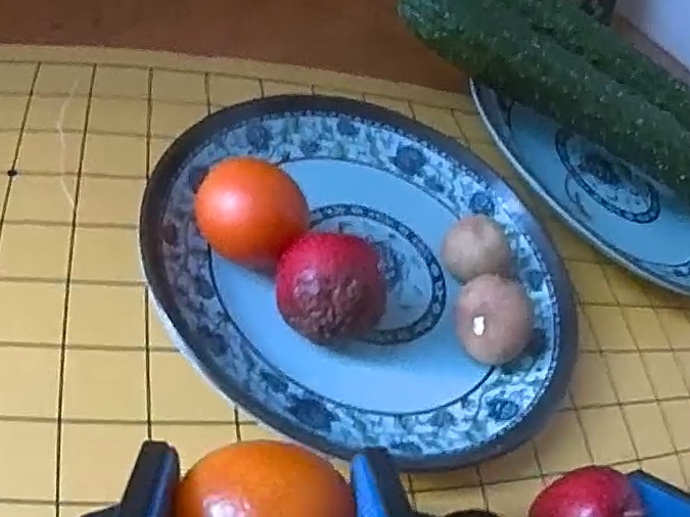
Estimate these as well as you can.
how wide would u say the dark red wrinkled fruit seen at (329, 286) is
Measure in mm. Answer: 31
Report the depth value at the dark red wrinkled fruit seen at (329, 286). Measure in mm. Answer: 161
